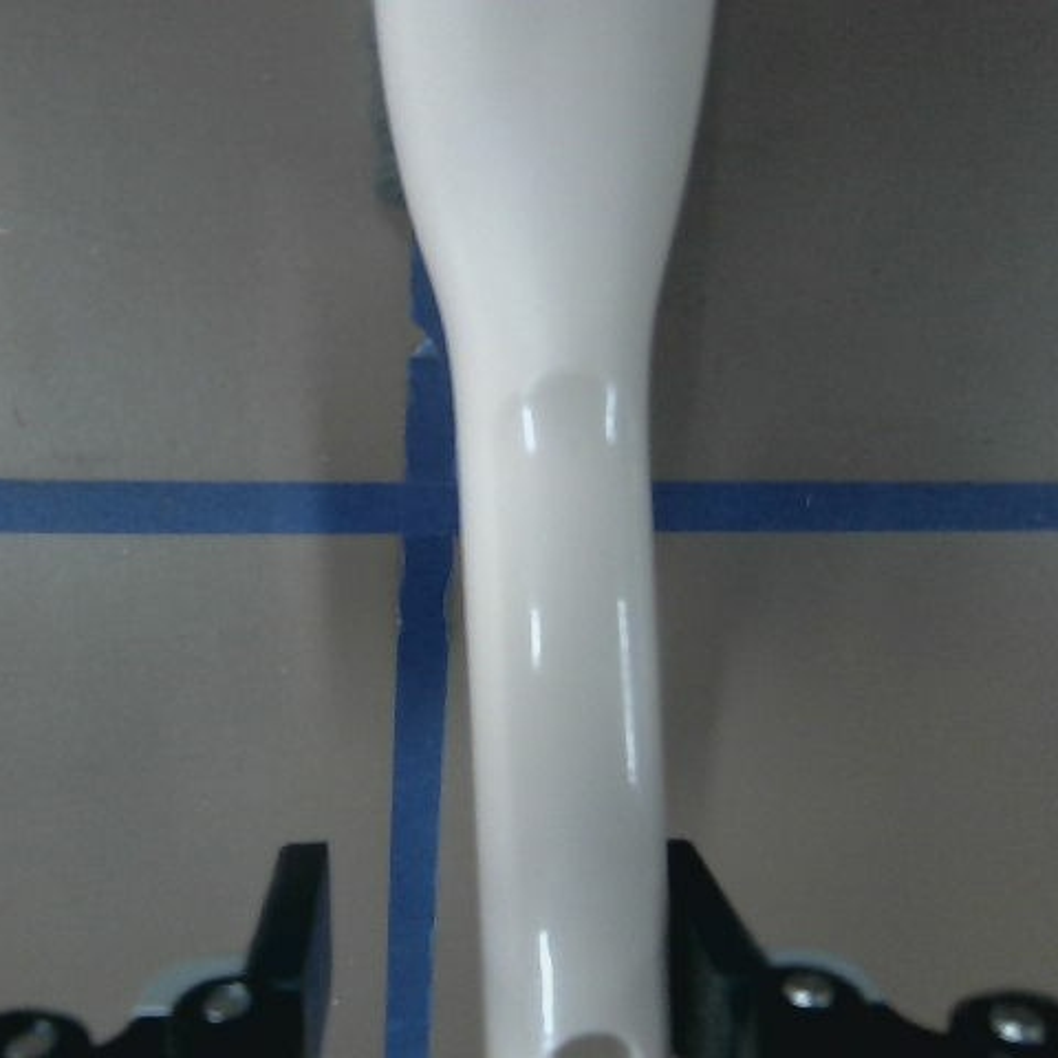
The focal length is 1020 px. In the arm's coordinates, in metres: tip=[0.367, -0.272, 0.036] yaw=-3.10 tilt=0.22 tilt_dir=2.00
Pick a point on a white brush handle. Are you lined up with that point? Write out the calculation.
White brush handle: pixel (541, 111)
Where the gripper would land: (487, 905)
Error right in the picture ≈ 0.003 m
Error up in the picture ≈ 0.114 m
Picture right, in the arm's axes = (cos(yaw), sin(yaw)) = (cos(-3.10), sin(-3.10)) = (-0.999, -0.042)
Picture up, in the arm's axes = (-sin(yaw), cos(yaw)) = (0.042, -0.999)
Move = error right × picture right + error up × picture up = 0.003 × (-0.999, -0.042) + 0.114 × (0.042, -0.999) = (0.002, -0.114) m
Goal = tip + move = (0.367, -0.272) + (0.002, -0.114) = (0.369, -0.386) m
Length of the move = √(0.002² + (-0.114)²) = 0.114 m
Lined up (within 0.02 m)? 0.114 ≥ 0.02, so no
